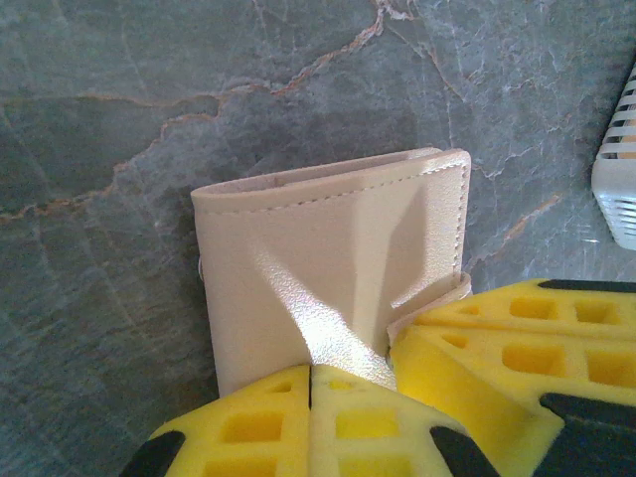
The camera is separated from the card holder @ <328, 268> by 84 mm.
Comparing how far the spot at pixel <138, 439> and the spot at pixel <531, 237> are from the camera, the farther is the spot at pixel <531, 237>.
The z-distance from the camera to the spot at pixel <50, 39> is 62 mm.
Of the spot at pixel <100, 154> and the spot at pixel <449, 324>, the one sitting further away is the spot at pixel <449, 324>.
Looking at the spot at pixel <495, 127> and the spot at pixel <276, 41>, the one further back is the spot at pixel <495, 127>.
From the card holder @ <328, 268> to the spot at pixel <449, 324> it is 33 mm.
